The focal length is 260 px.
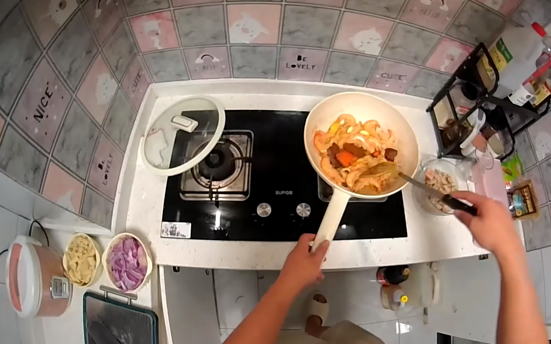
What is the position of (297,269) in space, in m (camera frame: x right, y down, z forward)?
(0.035, 0.174, 0.449)

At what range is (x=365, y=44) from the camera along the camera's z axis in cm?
67.0

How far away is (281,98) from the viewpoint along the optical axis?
0.89 metres

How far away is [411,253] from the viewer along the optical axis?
2.175 feet

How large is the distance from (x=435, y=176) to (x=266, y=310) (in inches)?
27.03

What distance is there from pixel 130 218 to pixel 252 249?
40.0 cm

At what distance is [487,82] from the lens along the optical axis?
54.7 cm

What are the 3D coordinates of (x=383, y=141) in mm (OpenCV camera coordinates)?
(312, -94, 723)

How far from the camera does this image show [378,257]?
66.4 cm

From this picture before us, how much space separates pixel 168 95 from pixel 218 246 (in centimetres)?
56.6

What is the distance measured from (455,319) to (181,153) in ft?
5.22

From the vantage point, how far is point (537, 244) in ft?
1.76

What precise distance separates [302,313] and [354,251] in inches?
31.38

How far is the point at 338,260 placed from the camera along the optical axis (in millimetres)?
668

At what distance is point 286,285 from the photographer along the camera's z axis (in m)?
0.43

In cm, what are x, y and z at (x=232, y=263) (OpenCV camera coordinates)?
(-12.3, 24.1, 67.8)

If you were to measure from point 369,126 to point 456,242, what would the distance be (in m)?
0.48

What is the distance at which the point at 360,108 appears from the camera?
0.74m
